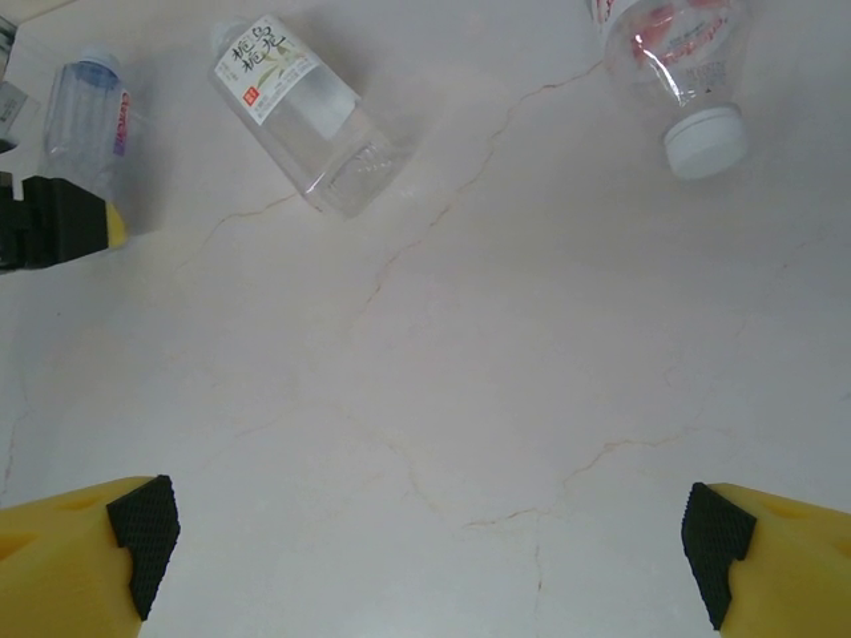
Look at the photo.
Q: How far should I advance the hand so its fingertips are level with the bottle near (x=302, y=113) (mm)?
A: Around 282 mm.
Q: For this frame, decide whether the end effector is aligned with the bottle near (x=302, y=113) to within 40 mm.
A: No.
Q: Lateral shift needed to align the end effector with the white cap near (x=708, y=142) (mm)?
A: Right by 121 mm.
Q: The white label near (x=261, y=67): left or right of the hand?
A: Left.
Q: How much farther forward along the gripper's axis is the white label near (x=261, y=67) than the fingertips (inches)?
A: Around 12.5 in.
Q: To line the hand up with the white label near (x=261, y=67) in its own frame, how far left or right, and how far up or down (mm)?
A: Left by 113 mm, then up by 67 mm.
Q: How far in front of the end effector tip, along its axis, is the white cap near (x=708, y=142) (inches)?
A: Around 6.6 in.
